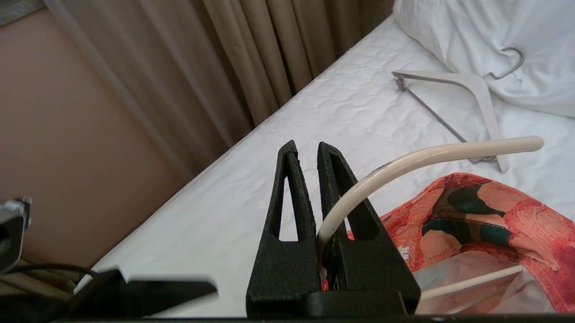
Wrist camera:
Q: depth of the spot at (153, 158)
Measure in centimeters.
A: 146.6
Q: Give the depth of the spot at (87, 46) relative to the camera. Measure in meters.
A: 1.110
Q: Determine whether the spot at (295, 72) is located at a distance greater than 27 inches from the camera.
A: Yes
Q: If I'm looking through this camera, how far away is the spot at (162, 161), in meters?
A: 1.504
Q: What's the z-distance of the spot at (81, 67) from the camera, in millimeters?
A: 1142
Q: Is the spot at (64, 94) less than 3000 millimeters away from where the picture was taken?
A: Yes
